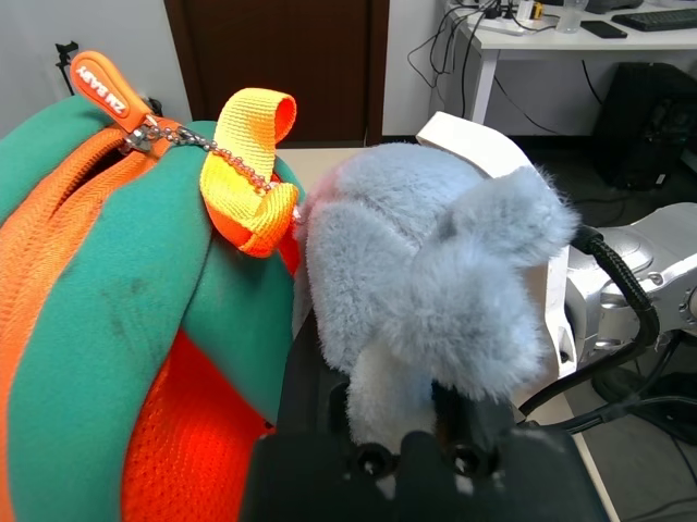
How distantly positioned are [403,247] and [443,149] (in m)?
0.094

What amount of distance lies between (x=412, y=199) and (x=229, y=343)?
6.3cm

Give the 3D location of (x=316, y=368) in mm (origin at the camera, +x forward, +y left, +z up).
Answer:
(80, 6, -20)

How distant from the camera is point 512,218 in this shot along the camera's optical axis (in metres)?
0.071

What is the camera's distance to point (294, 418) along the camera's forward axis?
7.3 cm

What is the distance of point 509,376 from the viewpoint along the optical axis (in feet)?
0.215

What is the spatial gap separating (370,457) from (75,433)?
6.2 cm

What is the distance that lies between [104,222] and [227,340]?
42mm

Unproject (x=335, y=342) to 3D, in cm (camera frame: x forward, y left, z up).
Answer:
(8.0, 0.3, -1.5)

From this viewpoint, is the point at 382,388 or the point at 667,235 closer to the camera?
the point at 382,388

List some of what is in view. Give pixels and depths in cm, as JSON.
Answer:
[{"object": "grey plush", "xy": [419, 250], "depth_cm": 7.8}]

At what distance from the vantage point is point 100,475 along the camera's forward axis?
8.7cm

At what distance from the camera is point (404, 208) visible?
8.8cm

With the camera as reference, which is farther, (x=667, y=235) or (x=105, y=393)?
(x=667, y=235)

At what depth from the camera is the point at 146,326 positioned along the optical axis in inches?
3.79

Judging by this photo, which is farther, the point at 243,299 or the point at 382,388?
the point at 243,299

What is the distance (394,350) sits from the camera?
73 millimetres

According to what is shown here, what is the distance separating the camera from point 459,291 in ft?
0.220
